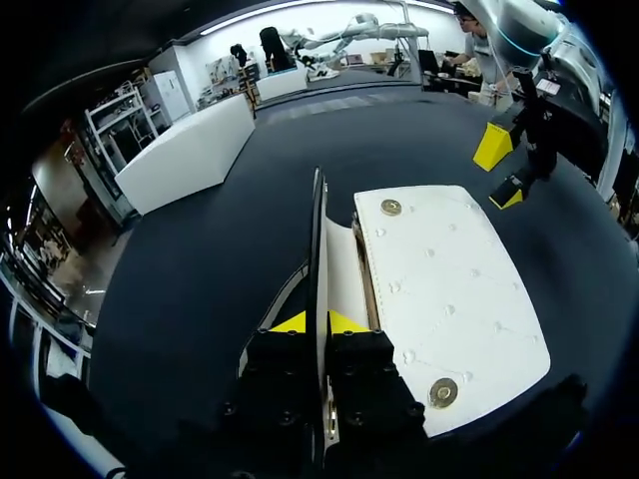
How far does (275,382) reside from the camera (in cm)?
6.2

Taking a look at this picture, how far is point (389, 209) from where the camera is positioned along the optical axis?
18.6 cm

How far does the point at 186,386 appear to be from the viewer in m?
0.154

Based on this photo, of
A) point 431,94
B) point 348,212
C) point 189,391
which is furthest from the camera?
point 431,94

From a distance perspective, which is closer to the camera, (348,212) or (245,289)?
(245,289)

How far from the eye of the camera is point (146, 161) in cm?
34.0

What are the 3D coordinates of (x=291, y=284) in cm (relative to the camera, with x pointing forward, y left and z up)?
(22.2, 3.0, -5.0)

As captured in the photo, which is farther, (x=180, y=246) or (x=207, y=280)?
(x=180, y=246)

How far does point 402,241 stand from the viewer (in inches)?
6.27

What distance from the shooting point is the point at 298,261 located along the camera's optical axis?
0.801ft

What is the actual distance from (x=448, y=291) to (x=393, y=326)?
47 mm

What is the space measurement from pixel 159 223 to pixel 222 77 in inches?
205.65

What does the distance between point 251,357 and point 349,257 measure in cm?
11.0

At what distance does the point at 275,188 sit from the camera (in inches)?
14.21

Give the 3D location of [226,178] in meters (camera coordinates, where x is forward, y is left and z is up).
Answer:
(0.440, 0.213, 0.138)

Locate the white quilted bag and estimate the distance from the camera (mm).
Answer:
(449, 300), 119 mm

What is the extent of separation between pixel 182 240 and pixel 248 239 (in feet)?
0.486

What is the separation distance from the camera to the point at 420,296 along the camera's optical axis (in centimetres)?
12.6
